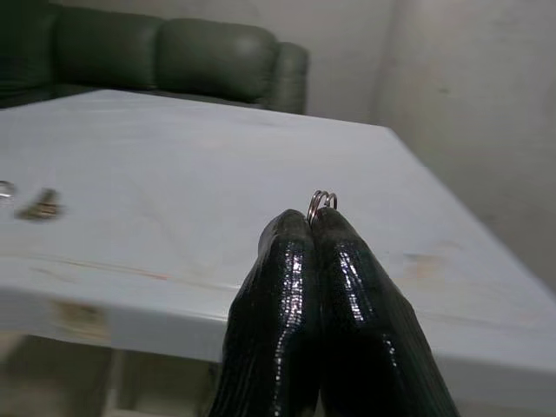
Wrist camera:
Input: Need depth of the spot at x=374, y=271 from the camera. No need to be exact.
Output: That's 7 cm.
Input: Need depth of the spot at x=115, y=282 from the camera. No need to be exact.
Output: That's 24 cm.
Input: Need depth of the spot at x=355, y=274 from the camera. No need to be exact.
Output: That's 7 cm.
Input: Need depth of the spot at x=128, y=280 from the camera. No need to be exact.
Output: That's 24 cm.
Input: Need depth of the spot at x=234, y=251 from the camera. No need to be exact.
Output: That's 29 cm.
